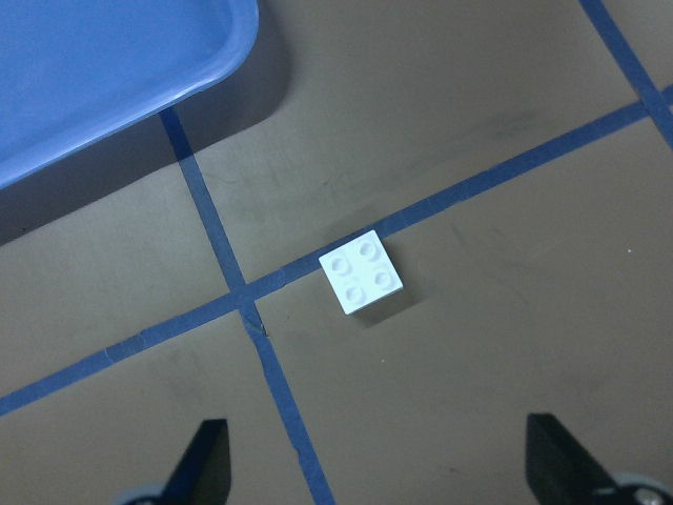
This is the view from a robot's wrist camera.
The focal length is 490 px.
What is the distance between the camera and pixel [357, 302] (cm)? 23.9
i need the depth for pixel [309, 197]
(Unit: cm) 27.0
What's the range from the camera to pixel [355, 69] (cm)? 27.6
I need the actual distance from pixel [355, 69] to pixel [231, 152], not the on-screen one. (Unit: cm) 8.4
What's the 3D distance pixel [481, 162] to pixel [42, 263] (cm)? 25.8
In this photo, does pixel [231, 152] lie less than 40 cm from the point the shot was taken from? Yes
